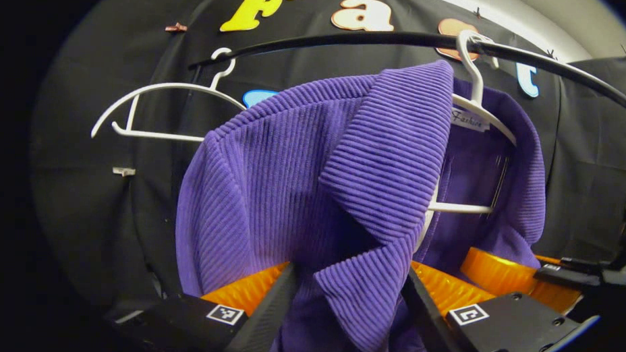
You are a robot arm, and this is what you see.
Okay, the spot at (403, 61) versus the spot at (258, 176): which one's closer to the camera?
the spot at (258, 176)
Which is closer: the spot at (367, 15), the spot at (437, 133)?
the spot at (437, 133)
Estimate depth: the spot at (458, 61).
546mm
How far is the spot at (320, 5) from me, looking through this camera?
585mm
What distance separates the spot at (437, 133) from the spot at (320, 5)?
875mm
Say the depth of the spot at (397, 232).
89mm
